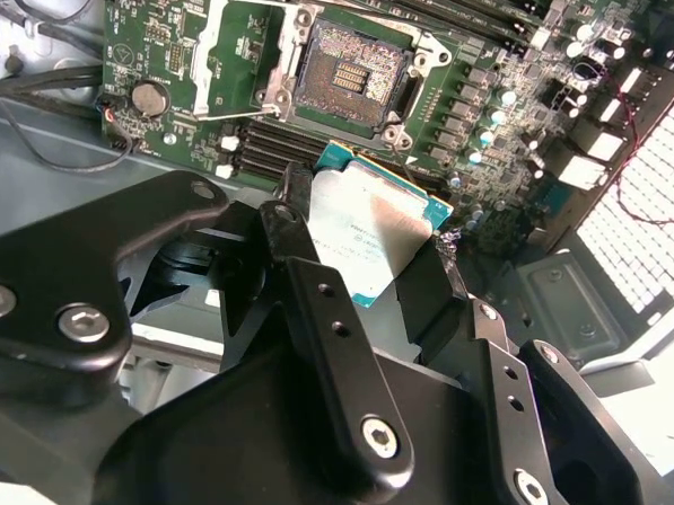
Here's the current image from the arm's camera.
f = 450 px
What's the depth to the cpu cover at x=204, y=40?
approximately 25.3 cm
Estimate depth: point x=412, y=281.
approximately 14.6 cm
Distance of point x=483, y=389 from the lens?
approximately 8.9 cm
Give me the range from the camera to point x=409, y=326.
approximately 13.9 cm
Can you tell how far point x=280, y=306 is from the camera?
approximately 8.9 cm
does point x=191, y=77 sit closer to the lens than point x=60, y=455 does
no
